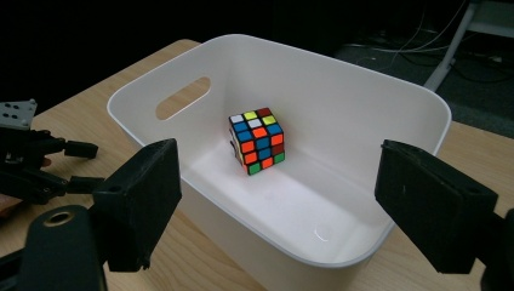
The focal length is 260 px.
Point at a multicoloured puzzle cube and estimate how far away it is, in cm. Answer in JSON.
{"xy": [256, 130], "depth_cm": 32.5}
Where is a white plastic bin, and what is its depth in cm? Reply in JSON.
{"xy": [295, 218], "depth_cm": 30.4}
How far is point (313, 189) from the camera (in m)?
0.328
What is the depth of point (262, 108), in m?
0.355
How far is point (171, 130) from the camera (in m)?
0.326
